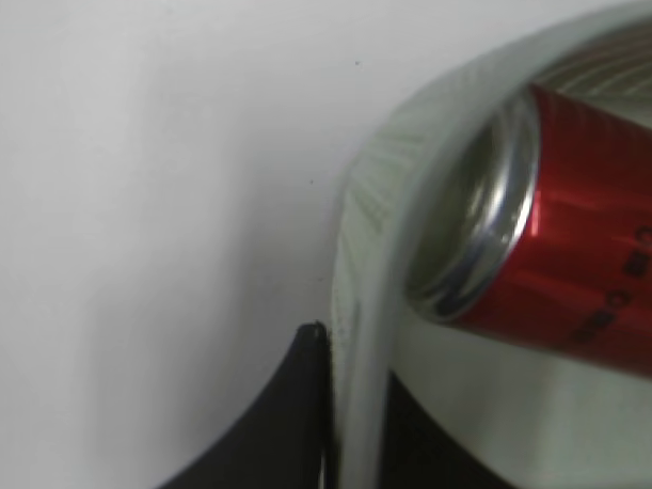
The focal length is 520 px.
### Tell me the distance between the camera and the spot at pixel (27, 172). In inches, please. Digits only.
6.1

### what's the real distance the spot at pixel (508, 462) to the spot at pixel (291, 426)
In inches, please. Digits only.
5.5

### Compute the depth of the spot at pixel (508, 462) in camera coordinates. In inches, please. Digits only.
7.5

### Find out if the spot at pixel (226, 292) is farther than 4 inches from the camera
yes

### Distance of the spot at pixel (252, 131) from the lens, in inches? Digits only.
6.4

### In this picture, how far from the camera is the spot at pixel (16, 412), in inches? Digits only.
6.9

